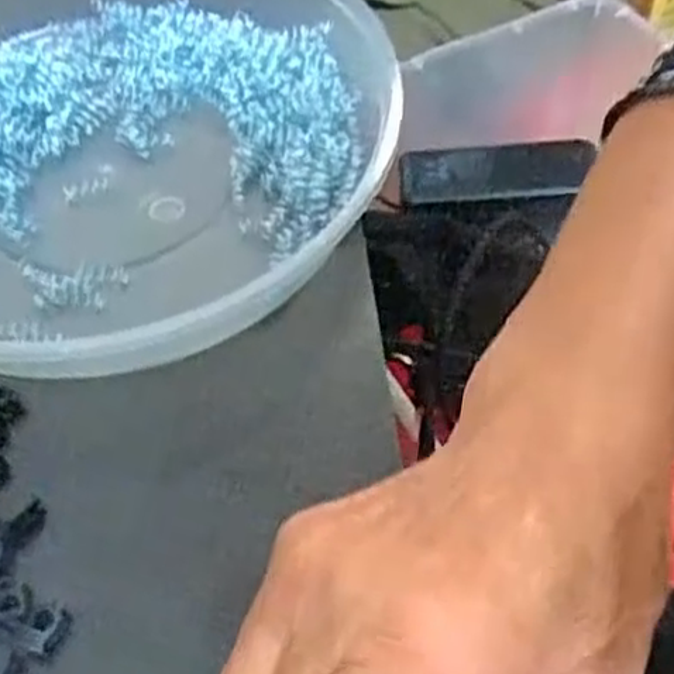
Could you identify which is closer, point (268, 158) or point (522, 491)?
point (522, 491)

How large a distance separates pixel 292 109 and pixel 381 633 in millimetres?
255

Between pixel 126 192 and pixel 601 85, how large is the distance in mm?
407

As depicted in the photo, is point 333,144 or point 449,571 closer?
point 449,571

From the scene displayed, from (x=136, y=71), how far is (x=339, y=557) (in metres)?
0.285

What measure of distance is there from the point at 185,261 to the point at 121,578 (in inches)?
4.91

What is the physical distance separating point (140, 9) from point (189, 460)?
0.234 meters

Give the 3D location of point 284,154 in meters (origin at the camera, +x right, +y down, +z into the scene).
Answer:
(-0.021, -0.071, 0.372)

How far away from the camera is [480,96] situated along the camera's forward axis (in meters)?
0.657

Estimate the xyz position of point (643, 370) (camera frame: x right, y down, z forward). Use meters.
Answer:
(0.074, 0.008, 0.234)

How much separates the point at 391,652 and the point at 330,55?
0.925ft

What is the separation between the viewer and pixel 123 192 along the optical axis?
37.5 centimetres

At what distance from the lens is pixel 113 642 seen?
0.270 meters

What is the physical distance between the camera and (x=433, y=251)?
0.565 meters

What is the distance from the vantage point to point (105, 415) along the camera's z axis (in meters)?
0.319

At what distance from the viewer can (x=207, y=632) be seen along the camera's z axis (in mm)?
274

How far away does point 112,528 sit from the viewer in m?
0.296

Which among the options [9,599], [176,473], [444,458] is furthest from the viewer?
[176,473]

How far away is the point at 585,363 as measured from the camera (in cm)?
23.8

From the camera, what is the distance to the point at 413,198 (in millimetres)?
633

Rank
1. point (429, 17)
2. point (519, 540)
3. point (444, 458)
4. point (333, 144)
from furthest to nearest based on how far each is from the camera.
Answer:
point (429, 17) → point (333, 144) → point (444, 458) → point (519, 540)

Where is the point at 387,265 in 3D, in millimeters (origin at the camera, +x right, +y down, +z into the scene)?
(29, -41, 556)

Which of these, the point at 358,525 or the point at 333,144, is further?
the point at 333,144
